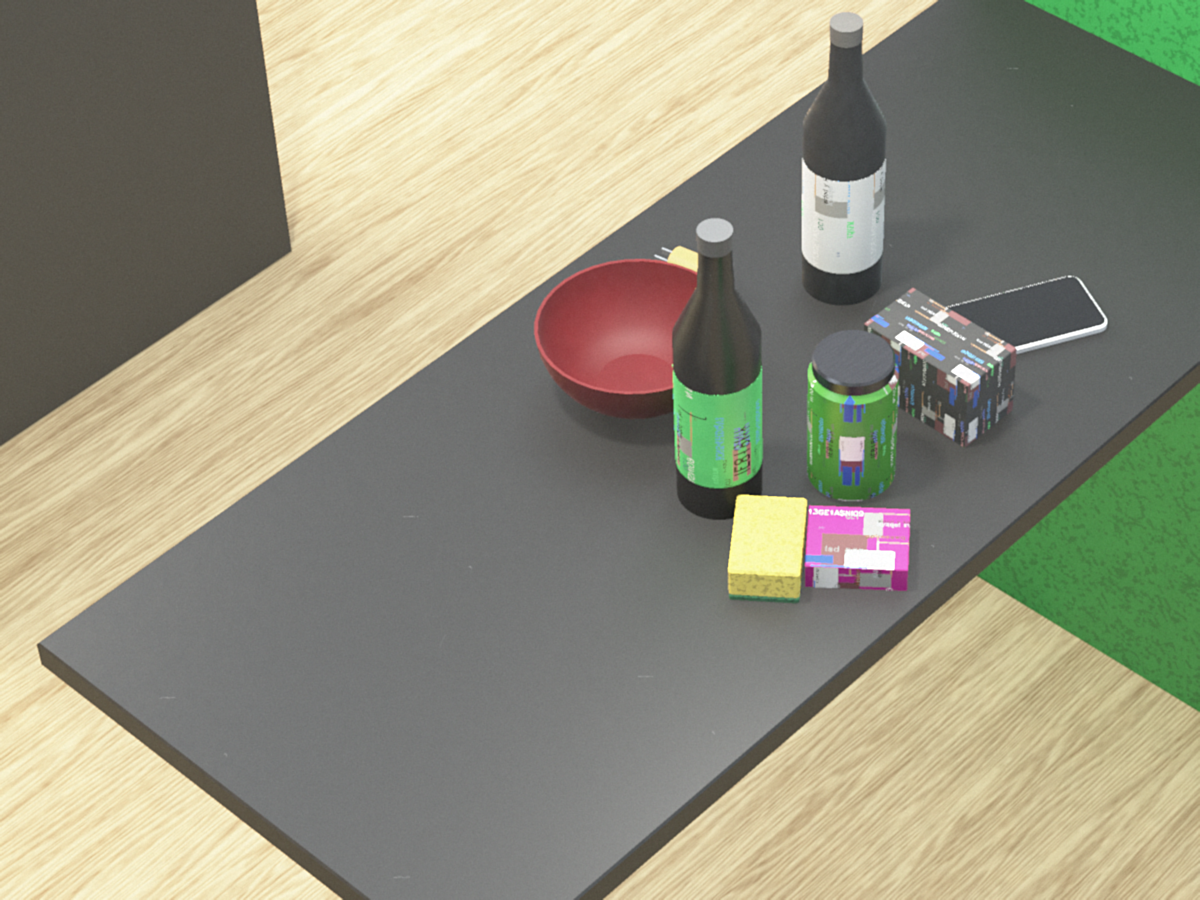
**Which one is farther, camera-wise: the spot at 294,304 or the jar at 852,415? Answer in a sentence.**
It's the spot at 294,304.

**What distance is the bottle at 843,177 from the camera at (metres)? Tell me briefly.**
Roughly 2.87 m.

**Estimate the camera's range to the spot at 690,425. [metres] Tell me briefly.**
About 2.71 m from the camera.

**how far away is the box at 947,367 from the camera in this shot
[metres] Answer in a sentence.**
Its depth is about 2.80 m.

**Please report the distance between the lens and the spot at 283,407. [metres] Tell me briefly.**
4.20 m or so.

